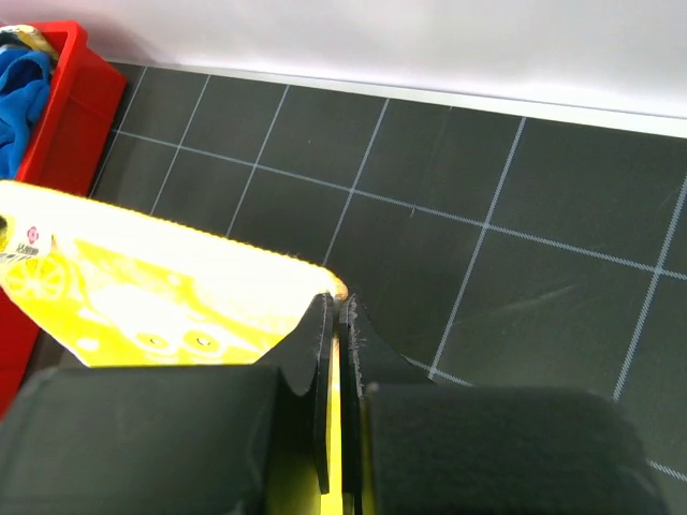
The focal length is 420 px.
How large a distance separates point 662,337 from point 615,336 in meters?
0.024

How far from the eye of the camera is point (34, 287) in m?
0.216

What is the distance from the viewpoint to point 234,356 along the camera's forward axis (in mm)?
193

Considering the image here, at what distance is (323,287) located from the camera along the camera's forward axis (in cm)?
15.7

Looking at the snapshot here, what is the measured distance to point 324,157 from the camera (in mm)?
360

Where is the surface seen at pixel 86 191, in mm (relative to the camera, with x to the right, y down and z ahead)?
(-289, -73, 465)

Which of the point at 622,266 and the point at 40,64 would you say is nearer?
the point at 622,266

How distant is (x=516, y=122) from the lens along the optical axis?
0.301 m

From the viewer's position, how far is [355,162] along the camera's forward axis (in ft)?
1.136

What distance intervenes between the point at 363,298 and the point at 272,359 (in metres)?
0.234

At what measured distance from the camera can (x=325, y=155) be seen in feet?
1.179

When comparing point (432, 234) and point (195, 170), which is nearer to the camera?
point (432, 234)

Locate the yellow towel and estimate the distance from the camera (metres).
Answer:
(162, 291), 0.194 metres

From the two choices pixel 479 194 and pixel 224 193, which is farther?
pixel 224 193

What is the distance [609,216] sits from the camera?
0.870 ft

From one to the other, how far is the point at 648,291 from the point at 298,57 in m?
0.323

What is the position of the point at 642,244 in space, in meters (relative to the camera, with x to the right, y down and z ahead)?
(0.182, -0.008, 0.255)

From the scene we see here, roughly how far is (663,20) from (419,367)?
238 millimetres
